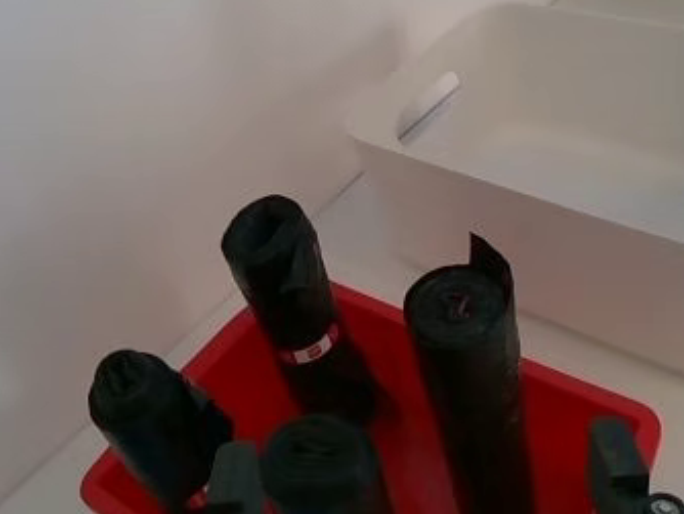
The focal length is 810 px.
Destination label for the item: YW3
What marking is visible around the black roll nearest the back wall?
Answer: A red and white label
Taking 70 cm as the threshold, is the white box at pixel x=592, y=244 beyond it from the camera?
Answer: No
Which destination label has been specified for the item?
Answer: The specified destination label is YW3.
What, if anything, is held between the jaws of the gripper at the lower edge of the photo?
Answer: Nothing appears to be held
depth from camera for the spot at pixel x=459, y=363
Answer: 32.1 cm.
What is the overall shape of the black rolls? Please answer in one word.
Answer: Cylindrical
